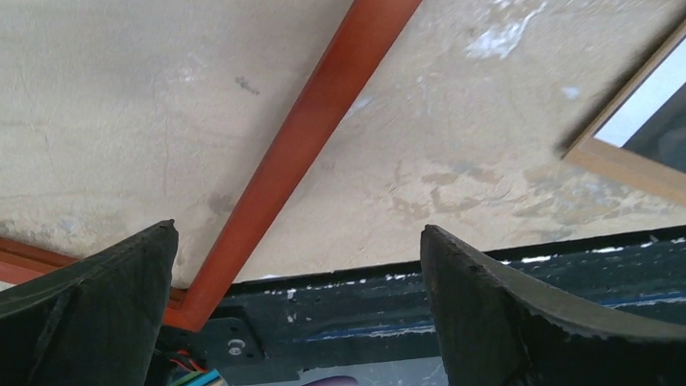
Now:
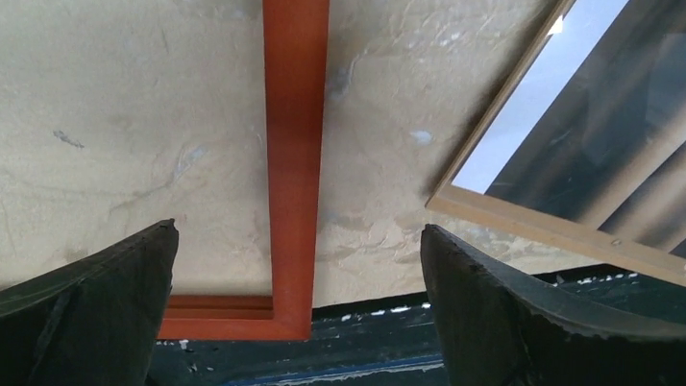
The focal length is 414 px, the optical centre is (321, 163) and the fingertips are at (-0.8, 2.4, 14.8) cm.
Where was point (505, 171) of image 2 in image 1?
[646, 126]
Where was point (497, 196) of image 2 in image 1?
[632, 150]
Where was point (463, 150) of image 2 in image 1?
[610, 105]
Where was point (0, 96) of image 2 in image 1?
[198, 42]
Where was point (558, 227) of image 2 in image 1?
[681, 182]
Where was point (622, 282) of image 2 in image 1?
out of view
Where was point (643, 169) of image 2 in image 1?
out of view
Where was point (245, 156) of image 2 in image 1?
[406, 106]
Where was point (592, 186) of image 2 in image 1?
out of view
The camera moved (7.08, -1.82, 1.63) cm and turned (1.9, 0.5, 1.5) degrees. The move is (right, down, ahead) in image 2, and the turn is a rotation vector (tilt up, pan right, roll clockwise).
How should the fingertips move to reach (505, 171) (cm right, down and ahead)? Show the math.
Match in image 1: (646, 126)
Lens distortion: small
Corrected for the turn = (646, 126) rotated by (-1.9, -0.5, -1.5) degrees = (638, 132)
Disparity in x = 638 - 505 = 133 px
Pixels from centre = 638 - 321 = 317 px
Depth = (focal length * move right - pixels from centre * move ahead) / disparity = (414 * 7.08 - 317 * 1.63) / 133 = (2931.12 - 516.71) / 133 = 2414.41 / 133 = 18.2 cm
Right of the camera = (x - centre x) * depth / focal length = (505 - 321) * 18.2 / 414 = 8.1 cm
Down from the camera = (y - centre y) * depth / focal length = (171 - 163) * 18.2 / 414 = 0.4 cm
Offset = (right, down, depth) - fingertips = (8.1, 0.4, 18.2) - (-0.8, 2.4, 14.8) = (8.9, -2.0, 3.4) cm
Between the fingers? no
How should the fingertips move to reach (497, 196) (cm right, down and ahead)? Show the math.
Match in image 1: (632, 150)
Lens distortion: small
Corrected for the turn = (632, 150) rotated by (-1.9, -0.5, -1.5) degrees = (626, 156)
Disparity in x = 626 - 497 = 129 px
Pixels from centre = 626 - 321 = 305 px
Depth = (focal length * move right - pixels from centre * move ahead) / disparity = (414 * 7.08 - 305 * 1.63) / 129 = (2931.12 - 497.15) / 129 = 2433.97 / 129 = 18.9 cm
Right of the camera = (x - centre x) * depth / focal length = (497 - 321) * 18.9 / 414 = 8.0 cm
Down from the camera = (y - centre y) * depth / focal length = (196 - 163) * 18.9 / 414 = 1.5 cm
Offset = (right, down, depth) - fingertips = (8.0, 1.5, 18.9) - (-0.8, 2.4, 14.8) = (8.8, -0.9, 4.1) cm
Between the fingers? no
